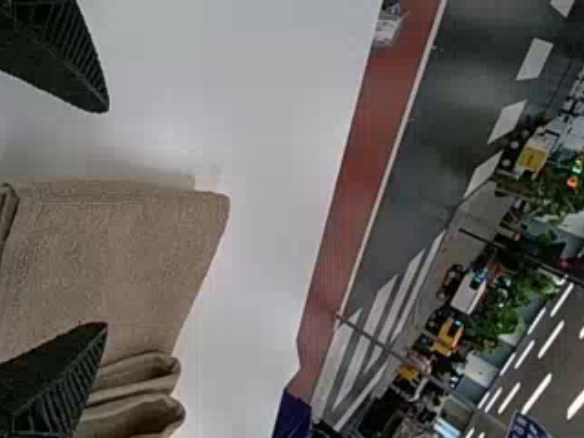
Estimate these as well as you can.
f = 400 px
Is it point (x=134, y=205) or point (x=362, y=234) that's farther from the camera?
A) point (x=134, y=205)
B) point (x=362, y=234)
B) point (x=362, y=234)
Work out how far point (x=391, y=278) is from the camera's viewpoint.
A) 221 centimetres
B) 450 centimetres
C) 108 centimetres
B) 450 centimetres
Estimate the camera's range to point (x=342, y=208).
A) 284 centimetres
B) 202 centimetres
A) 284 centimetres
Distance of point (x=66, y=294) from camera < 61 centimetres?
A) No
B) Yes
B) Yes
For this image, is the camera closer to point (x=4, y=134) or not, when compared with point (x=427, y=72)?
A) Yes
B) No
A) Yes
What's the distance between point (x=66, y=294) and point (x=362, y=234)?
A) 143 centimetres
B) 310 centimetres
B) 310 centimetres
